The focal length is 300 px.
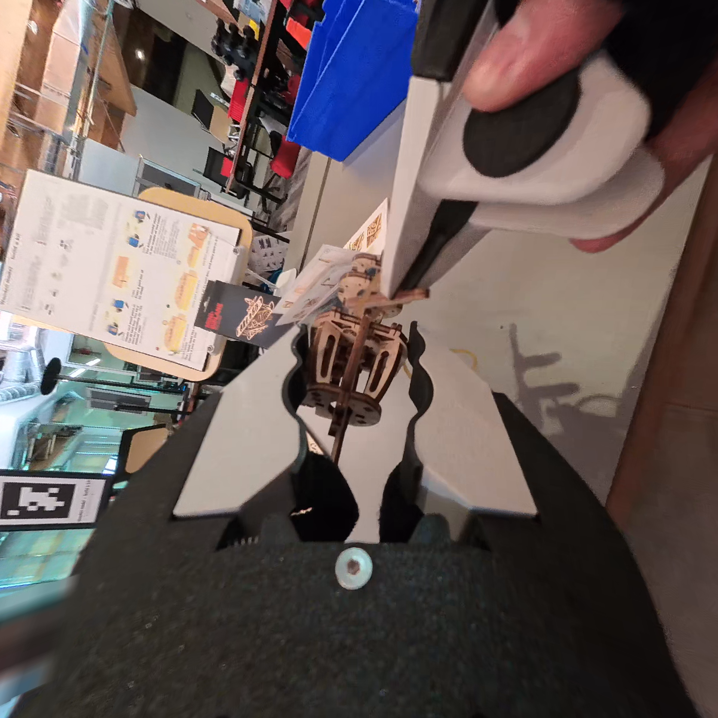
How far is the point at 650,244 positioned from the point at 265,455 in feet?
0.647

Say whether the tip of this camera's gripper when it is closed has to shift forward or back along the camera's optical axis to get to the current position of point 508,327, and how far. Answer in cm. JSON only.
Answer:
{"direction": "forward", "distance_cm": 4.9}

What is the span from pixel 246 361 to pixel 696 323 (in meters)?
1.926

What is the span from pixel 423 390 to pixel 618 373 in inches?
4.53

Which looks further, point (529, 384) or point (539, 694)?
point (529, 384)

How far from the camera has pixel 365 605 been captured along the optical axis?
4.5 centimetres

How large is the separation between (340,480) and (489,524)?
5.7cm

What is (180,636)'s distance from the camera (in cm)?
4.3

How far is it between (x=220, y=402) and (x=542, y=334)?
0.590 ft

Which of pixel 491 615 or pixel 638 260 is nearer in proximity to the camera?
pixel 491 615

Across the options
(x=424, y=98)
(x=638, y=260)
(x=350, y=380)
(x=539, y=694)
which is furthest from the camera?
(x=638, y=260)

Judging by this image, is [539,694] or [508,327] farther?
[508,327]

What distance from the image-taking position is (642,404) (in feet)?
0.454

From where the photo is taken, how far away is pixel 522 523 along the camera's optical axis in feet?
0.198

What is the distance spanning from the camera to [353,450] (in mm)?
330

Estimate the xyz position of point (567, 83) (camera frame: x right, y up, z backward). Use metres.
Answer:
(0.046, 0.060, -0.066)

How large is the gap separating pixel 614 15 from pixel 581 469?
6.52 inches

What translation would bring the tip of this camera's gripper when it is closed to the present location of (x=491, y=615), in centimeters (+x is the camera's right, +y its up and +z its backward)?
(2.0, -5.2, 10.8)

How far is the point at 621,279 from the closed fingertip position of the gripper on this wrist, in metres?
0.137

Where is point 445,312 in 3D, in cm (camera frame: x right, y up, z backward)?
(7.3, 4.0, -25.5)

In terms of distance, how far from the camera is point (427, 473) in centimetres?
6.9

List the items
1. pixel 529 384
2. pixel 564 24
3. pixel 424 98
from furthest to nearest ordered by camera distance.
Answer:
pixel 529 384 → pixel 424 98 → pixel 564 24

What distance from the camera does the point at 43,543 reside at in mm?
4838

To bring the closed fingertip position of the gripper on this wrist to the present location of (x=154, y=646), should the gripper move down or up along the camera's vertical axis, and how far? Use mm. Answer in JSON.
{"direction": "down", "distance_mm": 54}

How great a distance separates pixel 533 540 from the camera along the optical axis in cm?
5.7

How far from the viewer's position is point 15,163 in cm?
427.0

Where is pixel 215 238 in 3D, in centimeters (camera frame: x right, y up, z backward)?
(-27.6, 23.1, -57.8)
